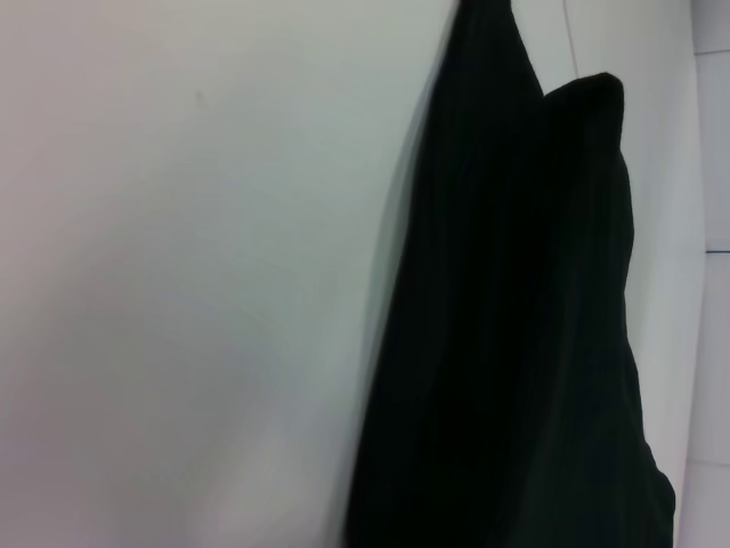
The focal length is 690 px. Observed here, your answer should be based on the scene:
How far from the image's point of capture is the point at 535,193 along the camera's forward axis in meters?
0.272

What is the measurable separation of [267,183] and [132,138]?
37mm

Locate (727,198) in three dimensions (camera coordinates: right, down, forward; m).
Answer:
(0.582, -0.126, 1.105)

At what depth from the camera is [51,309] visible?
0.111 meters

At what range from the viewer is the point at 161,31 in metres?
0.127

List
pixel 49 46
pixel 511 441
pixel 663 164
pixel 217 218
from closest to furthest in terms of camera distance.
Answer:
pixel 49 46 < pixel 217 218 < pixel 511 441 < pixel 663 164

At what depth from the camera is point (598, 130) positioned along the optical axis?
0.912 ft

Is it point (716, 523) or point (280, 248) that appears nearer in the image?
point (280, 248)

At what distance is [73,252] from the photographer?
0.374 ft

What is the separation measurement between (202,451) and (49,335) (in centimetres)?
4.3

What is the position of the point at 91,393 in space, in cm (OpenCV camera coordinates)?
(-4.5, 1.9, 11.8)

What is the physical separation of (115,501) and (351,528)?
0.086 metres

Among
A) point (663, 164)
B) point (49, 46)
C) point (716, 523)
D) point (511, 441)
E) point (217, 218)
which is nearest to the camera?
point (49, 46)

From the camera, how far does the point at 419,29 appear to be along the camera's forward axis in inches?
8.54

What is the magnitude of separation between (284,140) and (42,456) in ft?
0.273

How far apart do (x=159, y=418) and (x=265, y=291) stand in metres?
0.037

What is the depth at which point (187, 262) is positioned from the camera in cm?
13.5

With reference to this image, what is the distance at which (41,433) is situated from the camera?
0.361ft

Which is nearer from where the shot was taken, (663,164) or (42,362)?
(42,362)

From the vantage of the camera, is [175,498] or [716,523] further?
[716,523]

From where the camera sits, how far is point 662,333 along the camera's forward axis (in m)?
0.733

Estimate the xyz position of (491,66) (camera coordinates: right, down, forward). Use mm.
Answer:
(50, -79, 260)

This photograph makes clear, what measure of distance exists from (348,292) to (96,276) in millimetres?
79
